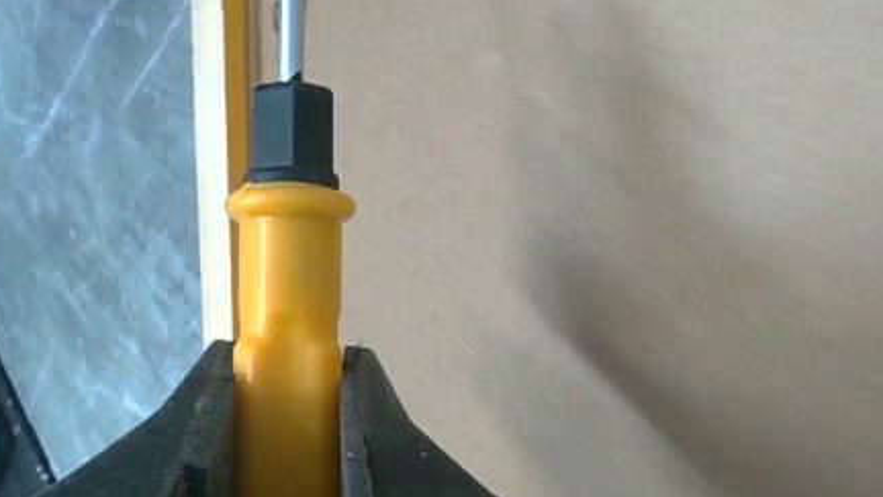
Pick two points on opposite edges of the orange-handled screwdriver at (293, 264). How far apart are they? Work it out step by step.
Real size ≈ 1.5 cm
Opposite edges: (238, 264), (342, 264)
Size in the image = 342 - 238 = 104 px
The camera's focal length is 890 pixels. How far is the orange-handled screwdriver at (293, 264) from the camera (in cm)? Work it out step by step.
Distance = focal length × real size / size in the image = 890 × 1.5 / 104 = 12.8 cm
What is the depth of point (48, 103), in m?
0.345
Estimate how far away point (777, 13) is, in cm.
12.8
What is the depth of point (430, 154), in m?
0.183
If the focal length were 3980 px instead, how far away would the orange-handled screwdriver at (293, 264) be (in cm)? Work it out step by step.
Distance = focal length × real size / size in the image = 3980 × 1.5 / 104 = 57.4 cm
